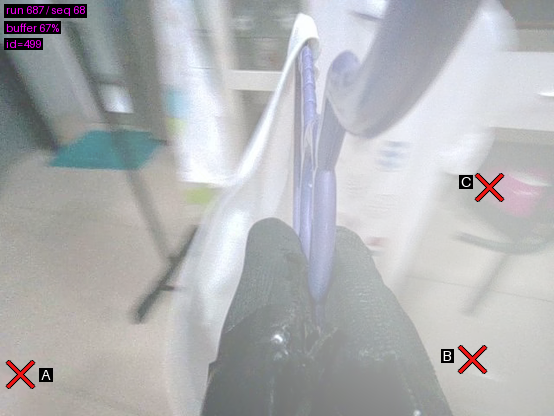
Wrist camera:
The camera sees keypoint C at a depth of 106.9 centimetres.
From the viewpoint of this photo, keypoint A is 83.9 centimetres away.
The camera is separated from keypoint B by 83.4 centimetres.
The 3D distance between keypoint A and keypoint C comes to 137.5 centimetres.
